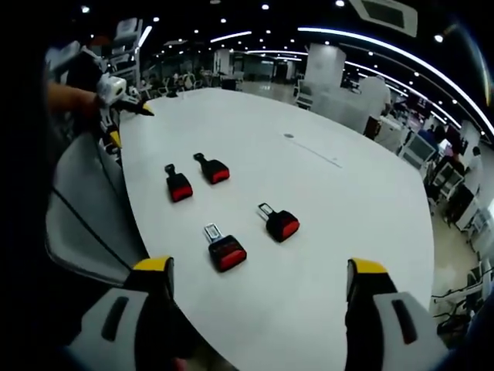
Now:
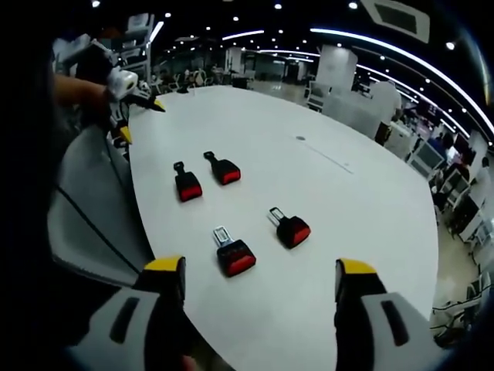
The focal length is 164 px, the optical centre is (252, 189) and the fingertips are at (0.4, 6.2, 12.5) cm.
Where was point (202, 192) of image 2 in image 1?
[193, 191]
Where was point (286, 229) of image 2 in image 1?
[275, 223]
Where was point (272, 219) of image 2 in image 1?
[261, 215]
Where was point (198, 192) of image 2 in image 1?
[189, 192]
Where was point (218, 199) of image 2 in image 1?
[208, 198]
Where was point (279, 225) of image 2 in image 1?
[268, 219]
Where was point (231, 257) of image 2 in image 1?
[222, 253]
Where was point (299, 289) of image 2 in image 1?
[291, 282]
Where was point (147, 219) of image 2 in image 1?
[141, 220]
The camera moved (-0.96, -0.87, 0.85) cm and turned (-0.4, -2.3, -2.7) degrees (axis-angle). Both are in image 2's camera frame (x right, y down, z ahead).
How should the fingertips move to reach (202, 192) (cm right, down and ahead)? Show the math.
Same point in image 1: (193, 191)
Lens distortion: small
Without the rotation = (193, 191) rotated by (0.4, 2.3, 2.7) degrees = (200, 187)
Disparity in y = 187 - 192 = -5 px, too small to triangulate
Depth by eye ≈ 35.4 cm
Right of the camera ≈ -11.1 cm
Down from the camera ≈ 0.6 cm
From the fingertips = (right, down, depth) - fingertips = (-11.1, 0.6, 35.4) - (0.4, 6.2, 12.5) = (-11.5, -5.6, 22.9) cm
Between the fingers? no
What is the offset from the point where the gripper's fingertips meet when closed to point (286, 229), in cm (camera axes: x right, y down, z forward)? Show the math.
Same point in image 1: (275, 223)
Lens distortion: small
Without the rotation = (275, 223) rotated by (0.4, 2.3, 2.7) degrees = (280, 223)
Disparity in x = 280 - 286 = -6 px, too small to triangulate
Depth by eye ≈ 27.3 cm
Right of the camera ≈ 5.9 cm
Down from the camera ≈ 6.9 cm
From the fingertips = (right, down, depth) - fingertips = (5.9, 6.9, 27.3) - (0.4, 6.2, 12.5) = (5.5, 0.7, 14.8) cm
Between the fingers? no
